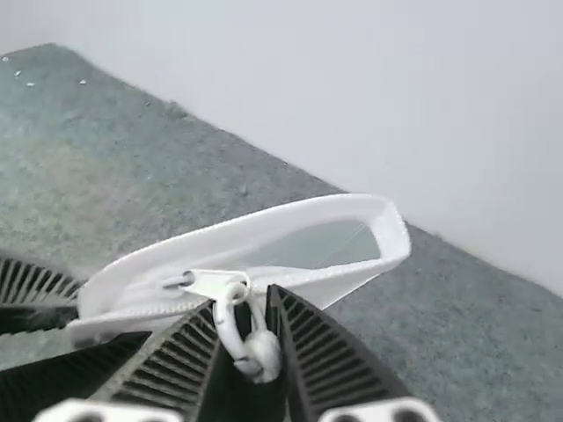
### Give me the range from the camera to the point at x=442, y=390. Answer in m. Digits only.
0.327

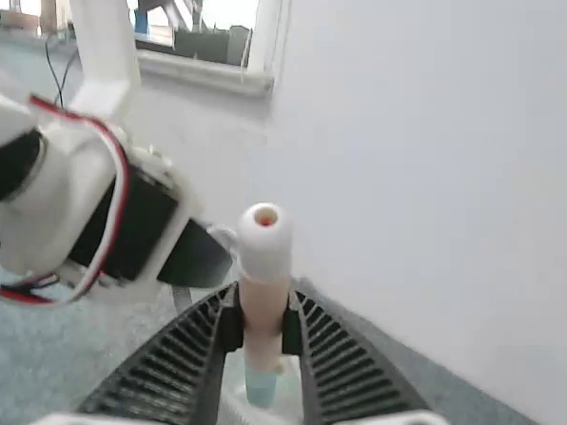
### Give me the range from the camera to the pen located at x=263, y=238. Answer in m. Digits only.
0.106

